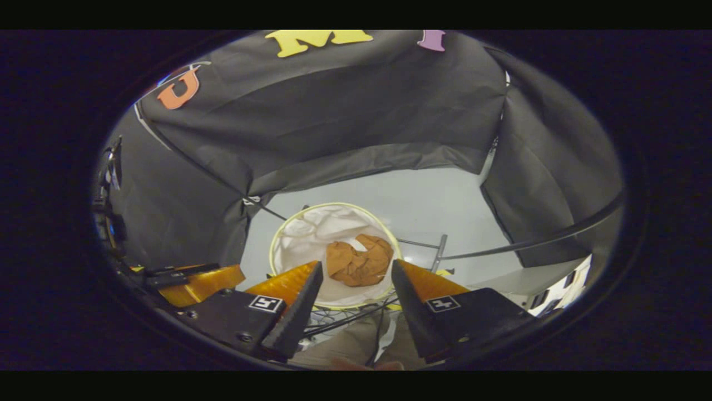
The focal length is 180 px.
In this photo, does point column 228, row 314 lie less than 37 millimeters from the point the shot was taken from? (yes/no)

no

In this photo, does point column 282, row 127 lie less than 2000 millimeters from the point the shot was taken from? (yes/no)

yes

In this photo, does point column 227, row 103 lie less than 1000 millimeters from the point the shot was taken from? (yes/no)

yes

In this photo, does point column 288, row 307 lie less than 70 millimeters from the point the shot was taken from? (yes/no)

no

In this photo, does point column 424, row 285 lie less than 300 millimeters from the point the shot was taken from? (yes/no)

yes

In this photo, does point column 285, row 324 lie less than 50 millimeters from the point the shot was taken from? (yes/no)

no

